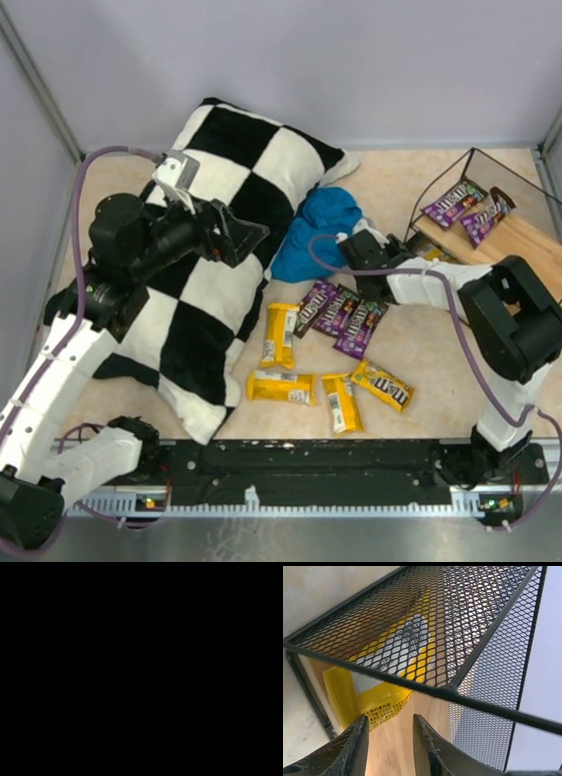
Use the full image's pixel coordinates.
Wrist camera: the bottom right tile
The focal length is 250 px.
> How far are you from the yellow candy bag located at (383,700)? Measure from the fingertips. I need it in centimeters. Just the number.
2.3
